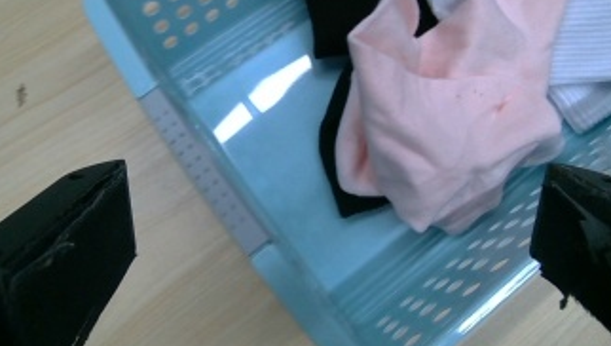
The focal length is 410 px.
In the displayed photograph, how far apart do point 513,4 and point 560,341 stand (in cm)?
18.3

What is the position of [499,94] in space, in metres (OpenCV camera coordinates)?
(0.103, -0.042, 0.218)

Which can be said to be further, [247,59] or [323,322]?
[247,59]

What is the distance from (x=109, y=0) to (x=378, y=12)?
123 millimetres

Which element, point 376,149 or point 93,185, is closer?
point 93,185

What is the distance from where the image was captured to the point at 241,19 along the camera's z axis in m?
0.262

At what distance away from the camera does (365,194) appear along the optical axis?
225 millimetres

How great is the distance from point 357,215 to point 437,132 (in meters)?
0.068

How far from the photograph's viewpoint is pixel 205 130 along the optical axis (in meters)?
0.247

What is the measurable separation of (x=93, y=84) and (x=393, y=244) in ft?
0.692

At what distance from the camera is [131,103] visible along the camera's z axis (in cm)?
25.6

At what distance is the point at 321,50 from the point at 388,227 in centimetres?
11.0

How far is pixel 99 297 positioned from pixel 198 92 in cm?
19.6

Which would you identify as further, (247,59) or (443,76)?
(247,59)

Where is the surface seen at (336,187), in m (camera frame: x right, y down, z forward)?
(0.017, 0.008, 0.231)

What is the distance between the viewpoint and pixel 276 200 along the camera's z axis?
0.240 meters

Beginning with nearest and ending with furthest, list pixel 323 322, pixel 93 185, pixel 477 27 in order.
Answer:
pixel 93 185
pixel 323 322
pixel 477 27

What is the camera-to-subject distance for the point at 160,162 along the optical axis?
9.74 inches

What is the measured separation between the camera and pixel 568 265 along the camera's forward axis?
81 mm

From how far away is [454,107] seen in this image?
210 millimetres

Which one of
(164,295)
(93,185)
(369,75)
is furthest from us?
(164,295)

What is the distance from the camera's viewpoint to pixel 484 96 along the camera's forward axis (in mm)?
216

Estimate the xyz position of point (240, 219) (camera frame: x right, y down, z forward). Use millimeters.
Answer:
(-25, 17, 155)
